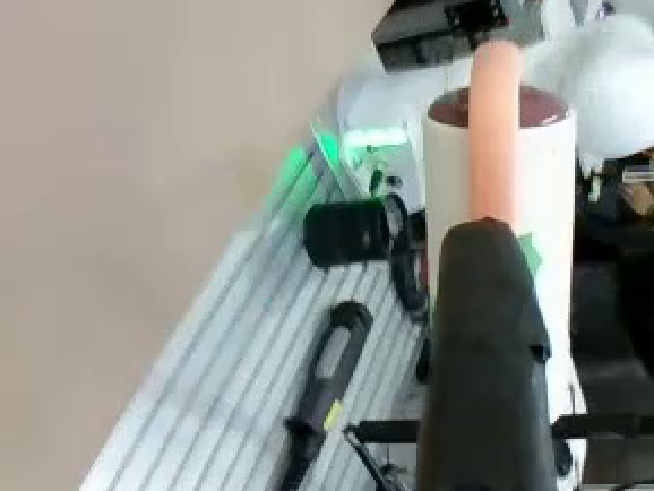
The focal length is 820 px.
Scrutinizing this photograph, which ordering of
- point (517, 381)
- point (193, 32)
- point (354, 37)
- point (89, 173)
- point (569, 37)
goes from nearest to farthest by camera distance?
1. point (517, 381)
2. point (89, 173)
3. point (193, 32)
4. point (354, 37)
5. point (569, 37)

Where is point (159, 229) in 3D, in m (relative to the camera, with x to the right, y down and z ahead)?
(-0.106, -0.011, 0.513)

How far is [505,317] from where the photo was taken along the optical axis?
0.132m

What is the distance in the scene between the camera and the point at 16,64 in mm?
421

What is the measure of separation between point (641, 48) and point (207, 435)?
2.116ft

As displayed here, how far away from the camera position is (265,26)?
64.4cm

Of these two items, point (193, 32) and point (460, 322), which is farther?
point (193, 32)

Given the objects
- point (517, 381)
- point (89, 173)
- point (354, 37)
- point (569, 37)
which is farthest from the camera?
point (569, 37)

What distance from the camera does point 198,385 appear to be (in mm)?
750

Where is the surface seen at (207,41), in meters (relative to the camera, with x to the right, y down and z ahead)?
(-0.087, -0.146, 0.574)

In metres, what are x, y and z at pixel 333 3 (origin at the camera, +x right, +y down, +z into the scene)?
(0.003, -0.228, 0.752)

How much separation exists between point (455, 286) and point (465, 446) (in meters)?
0.046

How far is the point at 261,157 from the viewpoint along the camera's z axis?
62.3 cm

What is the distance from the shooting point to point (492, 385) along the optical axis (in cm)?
11.5

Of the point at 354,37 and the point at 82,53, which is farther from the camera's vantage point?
the point at 354,37

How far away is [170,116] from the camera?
0.534 metres

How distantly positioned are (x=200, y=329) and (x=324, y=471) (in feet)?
0.842

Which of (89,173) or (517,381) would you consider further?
(89,173)

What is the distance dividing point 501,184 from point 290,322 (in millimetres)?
728

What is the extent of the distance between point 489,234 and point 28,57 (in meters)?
0.350

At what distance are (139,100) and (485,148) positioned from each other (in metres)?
0.369

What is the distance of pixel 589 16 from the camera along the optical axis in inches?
98.28

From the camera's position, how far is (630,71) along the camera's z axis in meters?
0.841
